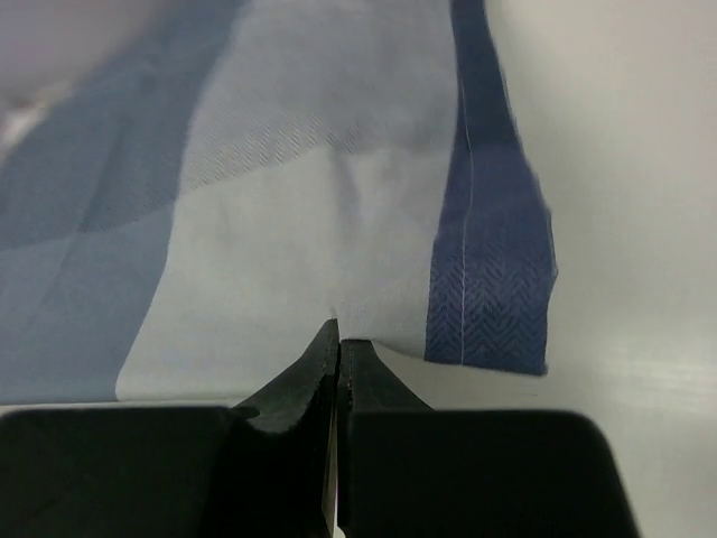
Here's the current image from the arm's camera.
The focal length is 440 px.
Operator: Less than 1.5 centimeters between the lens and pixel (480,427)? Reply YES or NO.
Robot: NO
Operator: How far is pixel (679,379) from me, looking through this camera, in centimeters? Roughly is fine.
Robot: 25 centimeters or so.
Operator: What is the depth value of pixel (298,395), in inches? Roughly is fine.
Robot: Close to 3 inches.
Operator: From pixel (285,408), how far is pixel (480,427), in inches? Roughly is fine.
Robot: Around 2 inches, point to point.
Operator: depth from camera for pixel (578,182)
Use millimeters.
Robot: Depth: 292 millimeters.
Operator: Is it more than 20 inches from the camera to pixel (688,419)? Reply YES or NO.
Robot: NO
